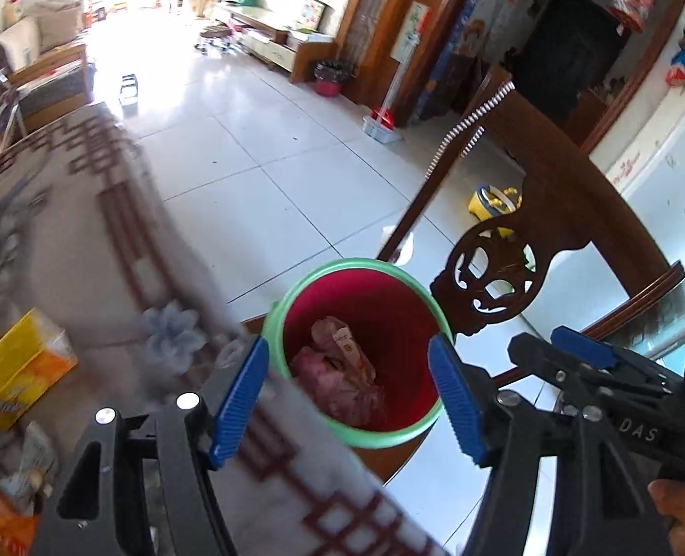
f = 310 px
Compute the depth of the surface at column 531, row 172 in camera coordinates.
~0.37 m

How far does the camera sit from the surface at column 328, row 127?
~1.84 m

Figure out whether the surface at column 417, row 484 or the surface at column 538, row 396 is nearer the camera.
the surface at column 417, row 484

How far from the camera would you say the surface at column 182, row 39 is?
~2.32 m

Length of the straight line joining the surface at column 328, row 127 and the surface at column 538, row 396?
~2.01 m

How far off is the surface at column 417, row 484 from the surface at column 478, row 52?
~3.04 m

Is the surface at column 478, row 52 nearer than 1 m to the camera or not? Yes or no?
no

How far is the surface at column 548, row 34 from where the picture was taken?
~2.01 m

